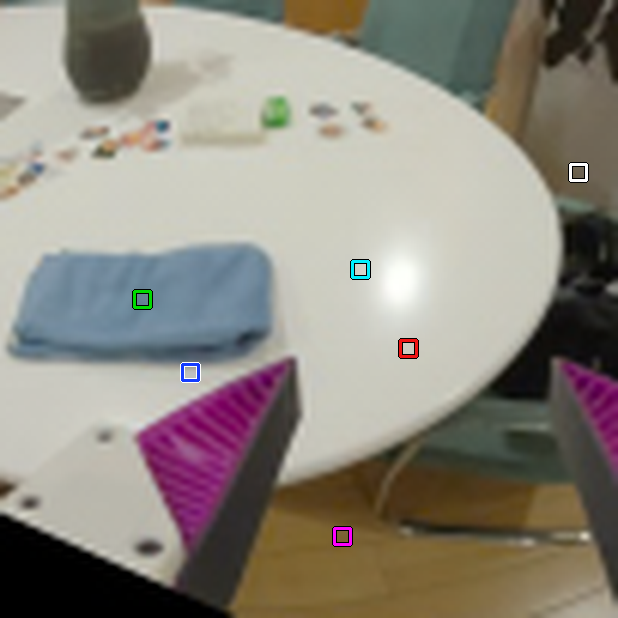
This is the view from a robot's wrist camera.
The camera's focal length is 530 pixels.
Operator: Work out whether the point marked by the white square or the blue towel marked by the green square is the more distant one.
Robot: the point marked by the white square
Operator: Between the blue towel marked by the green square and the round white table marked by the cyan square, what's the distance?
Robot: around 29.2 cm
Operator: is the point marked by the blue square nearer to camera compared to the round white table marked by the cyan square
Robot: yep
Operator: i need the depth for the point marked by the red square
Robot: around 62.4 cm
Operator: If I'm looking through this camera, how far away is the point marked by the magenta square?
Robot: around 122.6 cm
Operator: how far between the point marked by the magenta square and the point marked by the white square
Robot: around 144.4 cm
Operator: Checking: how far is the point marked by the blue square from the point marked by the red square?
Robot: around 25.7 cm
